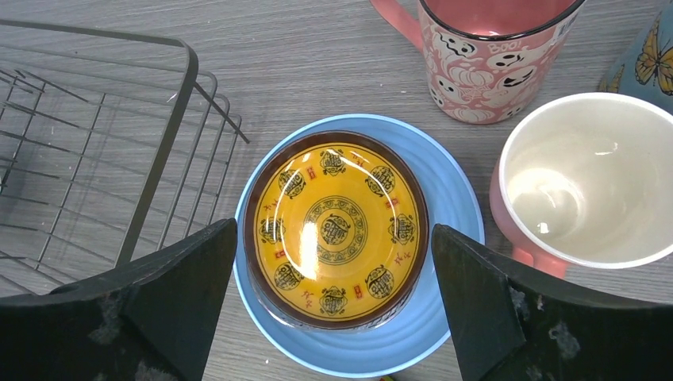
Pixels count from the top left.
**Question:** Suppose the fingertips of the gripper sit at the origin. Along the camera axes, x forward, y right, z down, where is the salmon mug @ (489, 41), in millimetres?
**Answer:** [19, 78, -91]

